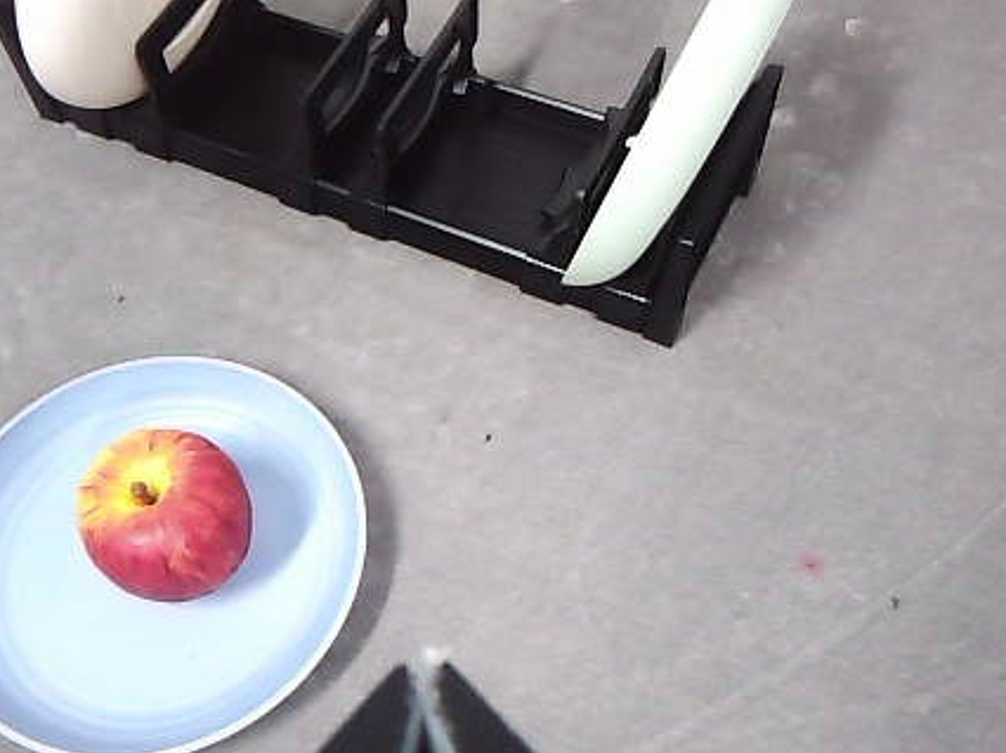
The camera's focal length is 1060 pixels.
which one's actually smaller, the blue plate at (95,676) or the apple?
apple
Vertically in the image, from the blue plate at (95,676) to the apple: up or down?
up
